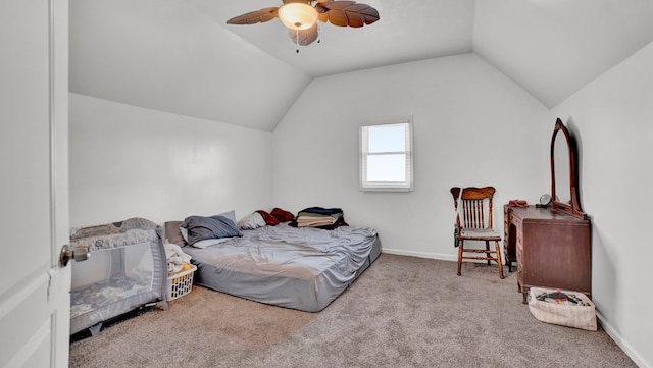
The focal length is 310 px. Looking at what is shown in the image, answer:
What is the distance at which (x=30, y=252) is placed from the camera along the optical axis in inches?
28.4

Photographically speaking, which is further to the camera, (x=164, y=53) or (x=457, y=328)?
(x=164, y=53)

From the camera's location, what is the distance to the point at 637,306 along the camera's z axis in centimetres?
194

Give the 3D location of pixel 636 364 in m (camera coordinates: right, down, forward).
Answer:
(1.92, 1.12, 1.91)

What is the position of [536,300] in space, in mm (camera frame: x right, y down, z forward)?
(1725, 957, 2533)

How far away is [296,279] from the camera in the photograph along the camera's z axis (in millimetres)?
2752

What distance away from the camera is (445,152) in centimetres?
425

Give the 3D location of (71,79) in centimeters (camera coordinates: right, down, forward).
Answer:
(-233, -96, 282)

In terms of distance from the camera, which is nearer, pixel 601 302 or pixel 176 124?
pixel 601 302

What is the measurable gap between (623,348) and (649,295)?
1.63ft

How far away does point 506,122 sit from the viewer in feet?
12.8

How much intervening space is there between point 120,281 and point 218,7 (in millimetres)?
2618

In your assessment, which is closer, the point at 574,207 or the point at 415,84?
the point at 574,207

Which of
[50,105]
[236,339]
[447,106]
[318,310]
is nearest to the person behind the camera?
[50,105]

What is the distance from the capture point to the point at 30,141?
0.73 metres

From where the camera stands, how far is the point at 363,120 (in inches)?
188

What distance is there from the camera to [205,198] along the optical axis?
14.1ft

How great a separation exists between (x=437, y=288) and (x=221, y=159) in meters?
3.36

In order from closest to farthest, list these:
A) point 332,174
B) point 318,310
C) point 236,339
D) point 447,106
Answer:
point 236,339 → point 318,310 → point 447,106 → point 332,174

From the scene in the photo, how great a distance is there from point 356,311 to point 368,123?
9.50 feet

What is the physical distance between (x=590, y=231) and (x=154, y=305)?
12.4 ft

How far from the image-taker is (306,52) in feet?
13.3

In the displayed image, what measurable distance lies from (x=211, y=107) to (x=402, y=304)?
3.38 meters
